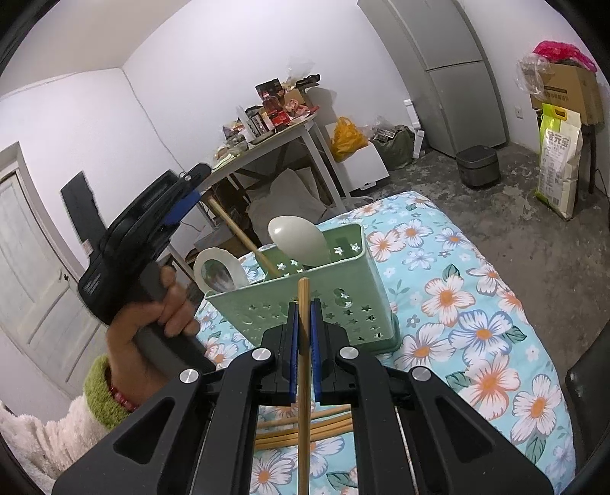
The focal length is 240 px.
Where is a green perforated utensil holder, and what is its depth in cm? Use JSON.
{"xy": [327, 301], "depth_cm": 20.9}
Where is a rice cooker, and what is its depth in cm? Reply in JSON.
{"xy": [476, 168], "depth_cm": 101.3}
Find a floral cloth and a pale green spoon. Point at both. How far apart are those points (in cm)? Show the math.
Floral cloth: at (476, 305), depth ≈ 20.8 cm
Pale green spoon: at (301, 240), depth ≈ 19.5 cm
Gap in the image plane ≈ 21.1 cm
Depth gap = 20.8 − 19.5 = 1.3 cm
Total distance = √(gap in the image plane² + depth gap²) = √(21.1² + 1.3²) = 21.1 cm
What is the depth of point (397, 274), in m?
0.31
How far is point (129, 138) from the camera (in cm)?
172.0
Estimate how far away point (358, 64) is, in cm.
157.3
